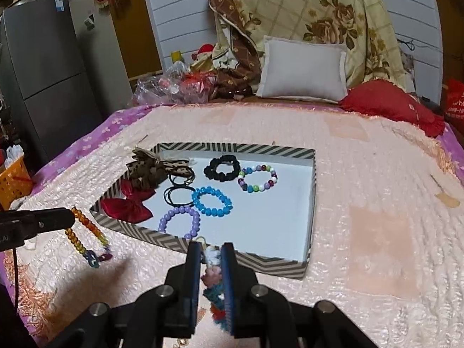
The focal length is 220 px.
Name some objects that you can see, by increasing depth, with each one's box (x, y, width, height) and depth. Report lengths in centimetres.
1. striped shallow box: [91, 142, 225, 137], 20.3 cm
2. red bow: [101, 180, 54, 44], 33.5 cm
3. black hair tie: [204, 155, 37, 27], 38.2 cm
4. brown bow hair tie: [127, 147, 67, 43], 38.3 cm
5. white pillow: [256, 36, 92, 67], 79.7 cm

